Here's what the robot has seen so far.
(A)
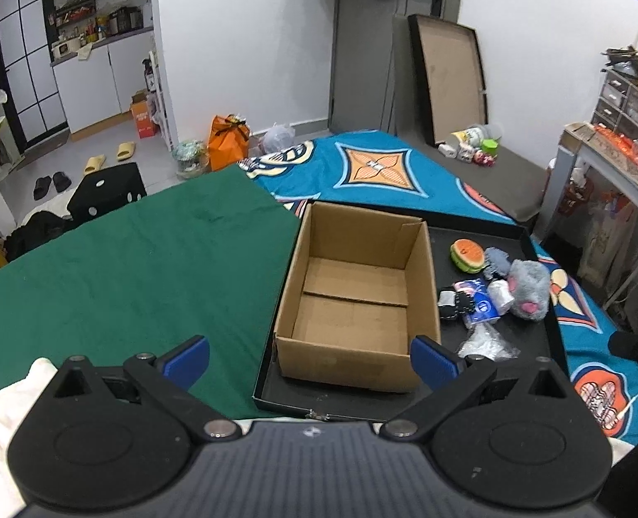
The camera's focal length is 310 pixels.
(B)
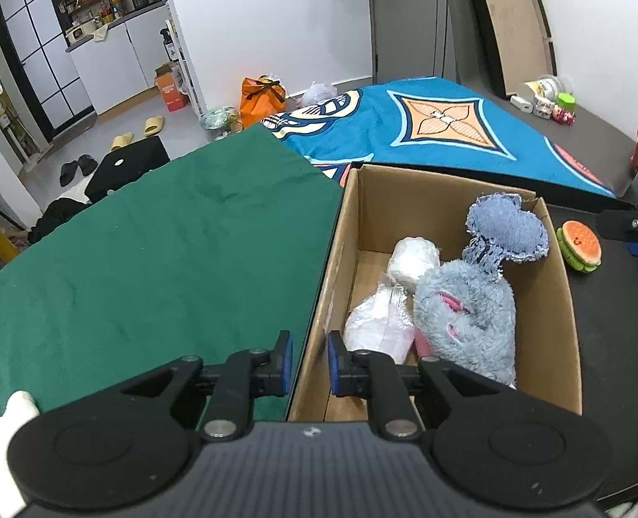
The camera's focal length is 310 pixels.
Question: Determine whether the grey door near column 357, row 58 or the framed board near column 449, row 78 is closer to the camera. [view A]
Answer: framed board

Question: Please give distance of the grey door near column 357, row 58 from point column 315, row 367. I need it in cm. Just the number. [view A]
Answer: 156.5

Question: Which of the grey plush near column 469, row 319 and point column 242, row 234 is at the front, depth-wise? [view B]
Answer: grey plush near column 469, row 319

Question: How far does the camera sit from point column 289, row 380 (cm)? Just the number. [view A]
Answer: 31.6

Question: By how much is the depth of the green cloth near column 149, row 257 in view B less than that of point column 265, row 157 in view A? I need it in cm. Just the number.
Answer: 33.3

